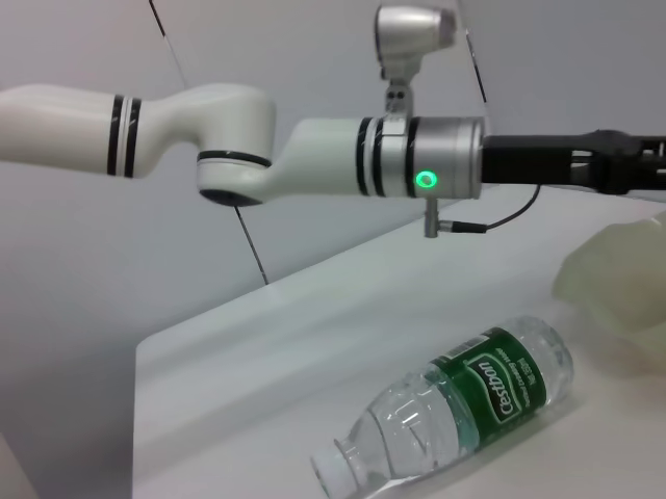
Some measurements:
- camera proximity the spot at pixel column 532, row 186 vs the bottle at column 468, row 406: the bottle at column 468, row 406
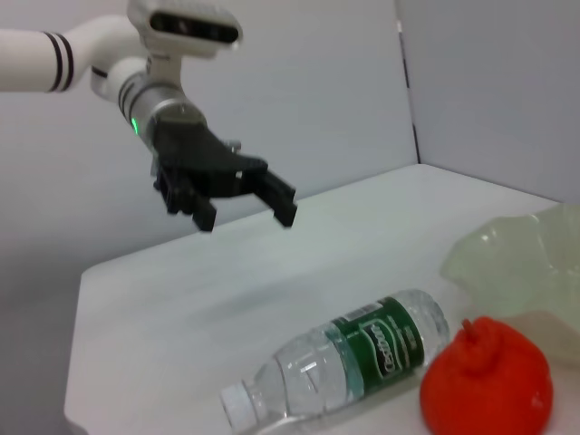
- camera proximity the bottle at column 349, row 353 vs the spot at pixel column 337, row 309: the bottle at column 349, row 353
